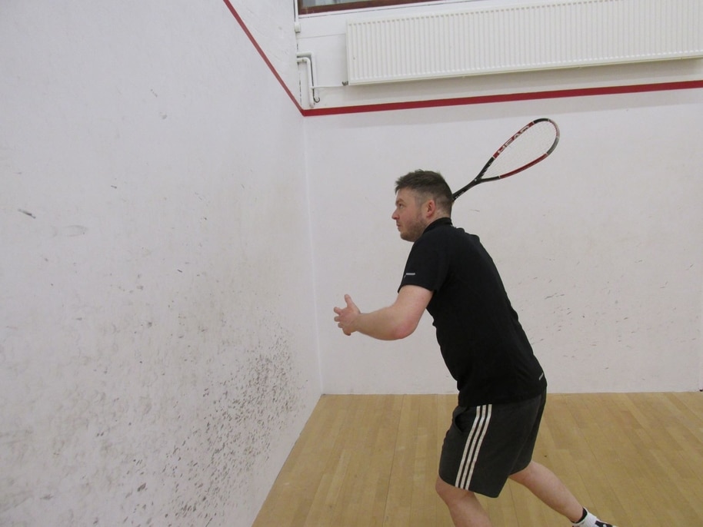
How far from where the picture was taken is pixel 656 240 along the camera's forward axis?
108 inches

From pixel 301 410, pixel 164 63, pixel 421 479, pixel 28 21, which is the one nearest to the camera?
pixel 28 21

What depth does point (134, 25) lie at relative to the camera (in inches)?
45.3

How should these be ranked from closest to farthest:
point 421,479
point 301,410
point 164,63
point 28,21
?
point 28,21 → point 164,63 → point 421,479 → point 301,410

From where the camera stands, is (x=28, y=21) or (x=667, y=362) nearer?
(x=28, y=21)

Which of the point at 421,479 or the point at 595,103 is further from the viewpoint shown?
the point at 595,103

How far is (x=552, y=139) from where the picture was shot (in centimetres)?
243

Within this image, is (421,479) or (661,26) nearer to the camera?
(421,479)

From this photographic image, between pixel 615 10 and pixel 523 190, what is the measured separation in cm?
96

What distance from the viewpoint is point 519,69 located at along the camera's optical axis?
8.68 feet

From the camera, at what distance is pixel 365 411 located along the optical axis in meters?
2.74

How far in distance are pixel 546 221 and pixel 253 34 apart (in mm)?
1739

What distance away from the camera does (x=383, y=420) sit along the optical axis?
2.61 m

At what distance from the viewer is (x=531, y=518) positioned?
1768 mm

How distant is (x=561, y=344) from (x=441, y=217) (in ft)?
5.91

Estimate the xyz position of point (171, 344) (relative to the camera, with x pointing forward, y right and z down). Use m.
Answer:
(1.28, -0.44, 0.20)

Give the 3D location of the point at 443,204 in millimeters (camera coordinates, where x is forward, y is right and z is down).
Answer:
(1413, 249, -159)

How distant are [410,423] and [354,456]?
43 cm

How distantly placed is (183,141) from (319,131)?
1553 mm

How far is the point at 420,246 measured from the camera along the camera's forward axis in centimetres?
126

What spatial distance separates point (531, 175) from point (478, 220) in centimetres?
36

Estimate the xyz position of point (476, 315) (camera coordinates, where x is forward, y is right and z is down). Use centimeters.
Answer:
(129, 31, 13)

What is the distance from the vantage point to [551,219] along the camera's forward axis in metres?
2.78
